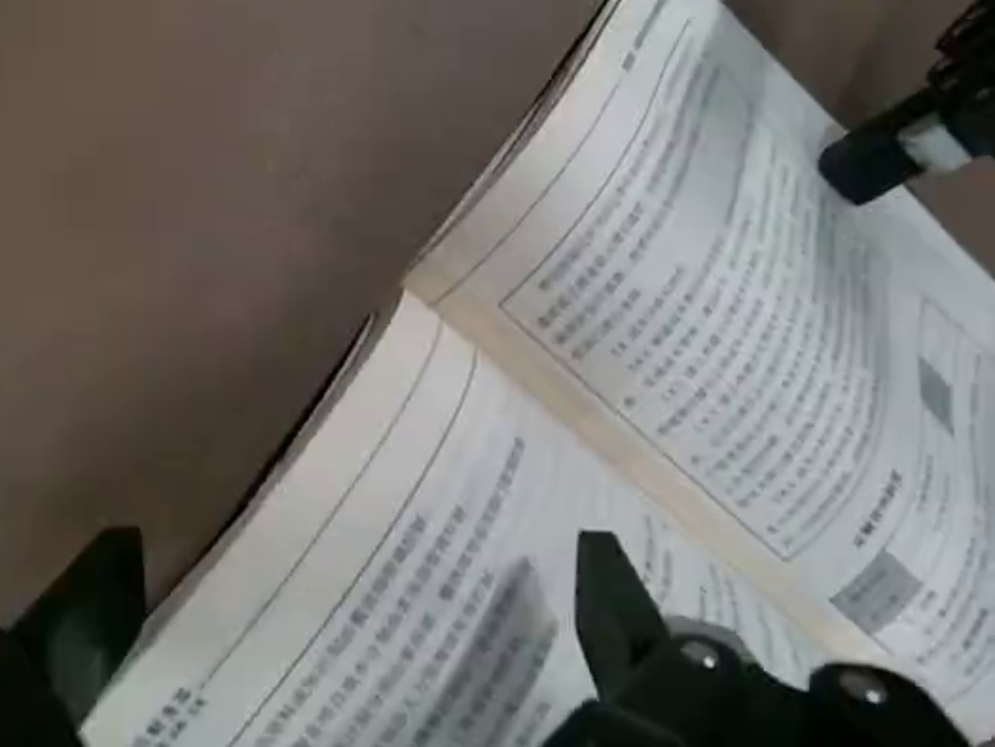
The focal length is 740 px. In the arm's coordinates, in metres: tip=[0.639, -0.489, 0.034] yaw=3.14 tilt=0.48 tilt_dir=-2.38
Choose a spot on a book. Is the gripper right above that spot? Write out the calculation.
Book: pixel (651, 340)
Where the gripper would land: (363, 540)
Offset right in the picture ≈ 0.082 m
Offset up in the picture ≈ 0.048 m
Picture right, in the arm's axes = (cos(yaw), sin(yaw)) = (cos(3.14), sin(3.14)) = (-1.000, 0.002)
Picture up, in the arm's axes = (-sin(yaw), cos(yaw)) = (-0.002, -1.000)
Move = offset right × picture right + offset up × picture up = 0.082 × (-1.000, 0.002) + 0.048 × (-0.002, -1.000) = (-0.082, -0.048) m
Target = tip + move = (0.639, -0.489) + (-0.082, -0.048) = (0.557, -0.537) m
Length of the move = √((-0.082)² + (-0.048)²) = 0.095 m
Lined up (within 0.02 m)? 0.095 ≥ 0.02, so no
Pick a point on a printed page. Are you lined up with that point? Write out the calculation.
Printed page: pixel (662, 268)
Where the gripper would land: (363, 540)
Offset right in the picture ≈ 0.084 m
Offset up in the picture ≈ 0.068 m
Picture right, in the arm's axes = (cos(yaw), sin(yaw)) = (cos(3.14), sin(3.14)) = (-1.000, 0.002)
Picture up, in the arm's axes = (-sin(yaw), cos(yaw)) = (-0.002, -1.000)
Move = offset right × picture right + offset up × picture up = 0.084 × (-1.000, 0.002) + 0.068 × (-0.002, -1.000) = (-0.084, -0.068) m
Target = tip + move = (0.639, -0.489) + (-0.084, -0.068) = (0.555, -0.557) m
Length of the move = √((-0.084)² + (-0.068)²) = 0.108 m
Lined up (within 0.02 m)? 0.108 ≥ 0.02, so no
